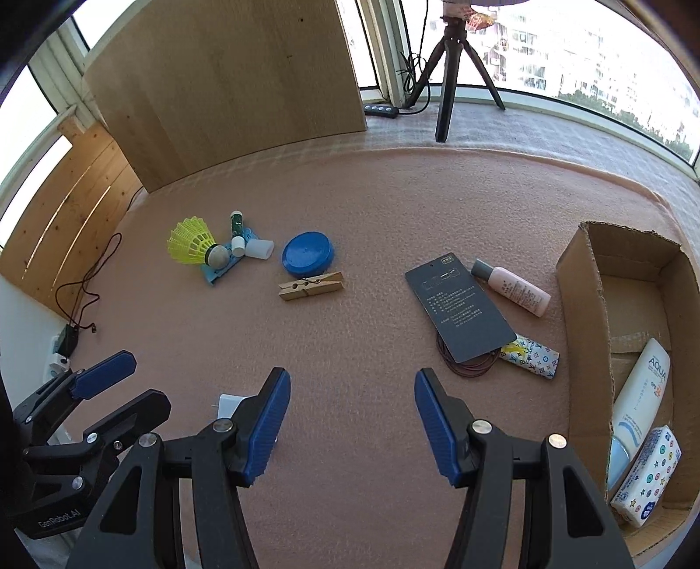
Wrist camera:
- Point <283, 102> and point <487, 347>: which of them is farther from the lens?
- Point <283, 102>.
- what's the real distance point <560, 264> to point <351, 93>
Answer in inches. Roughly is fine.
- 14 inches.
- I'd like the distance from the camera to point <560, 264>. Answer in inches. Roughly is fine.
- 7 inches.
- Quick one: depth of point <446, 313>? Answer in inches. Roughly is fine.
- 8 inches.
